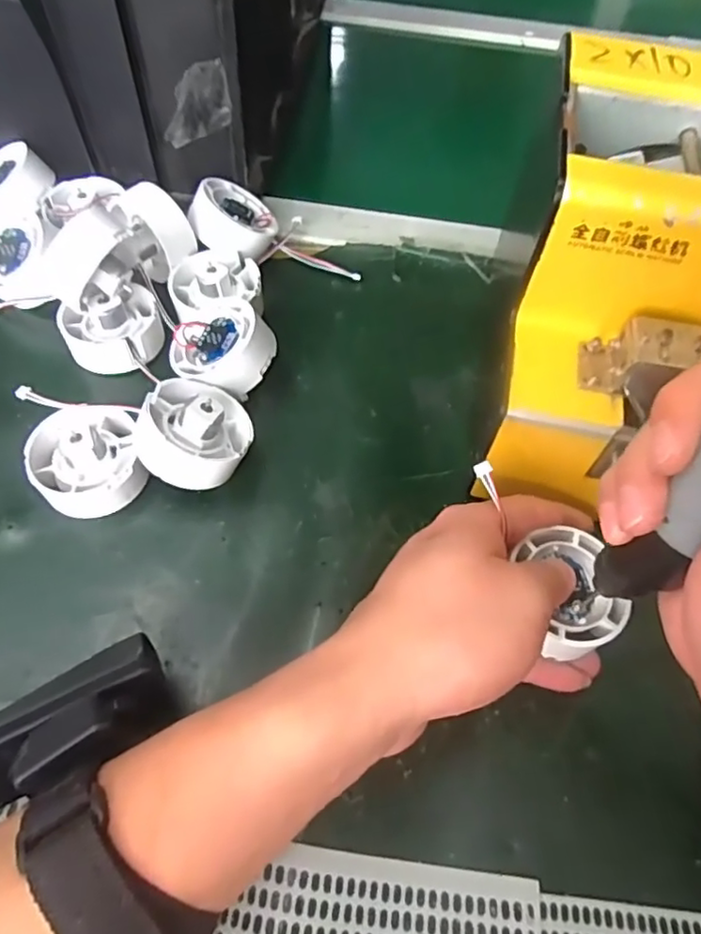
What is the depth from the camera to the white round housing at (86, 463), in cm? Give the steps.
Opposite edges: (25, 472), (148, 472)
Actual size across the view ≈ 6.2 cm
Size in the image = 148 − 25 = 123 px
Focal length ≈ 610 px
Depth = focal length × actual size / size in the image = 610 × 6.2 / 123 = 30.7 cm
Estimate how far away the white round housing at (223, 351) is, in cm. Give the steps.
Opposite edges: (176, 331), (269, 367)
Actual size across the view ≈ 5.6 cm
Size in the image = √((269 − 176)² + (367 − 331)²) = 100 px
Depth = focal length × actual size / size in the image = 610 × 5.6 / 100 = 34.2 cm
